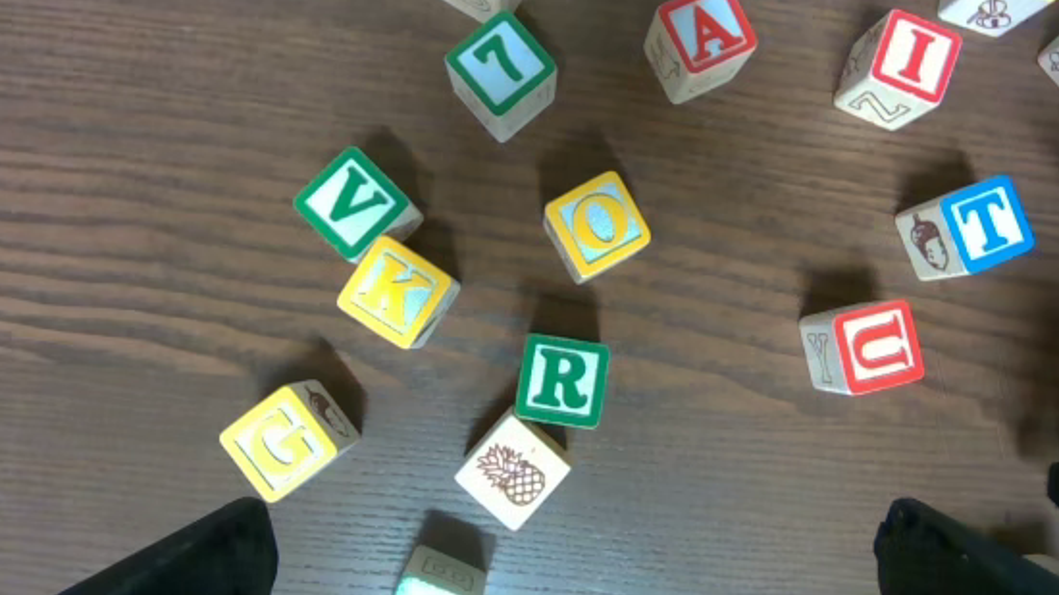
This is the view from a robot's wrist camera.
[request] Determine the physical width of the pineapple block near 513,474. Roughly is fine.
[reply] 1 inch
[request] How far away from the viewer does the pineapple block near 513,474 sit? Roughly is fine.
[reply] 9 inches
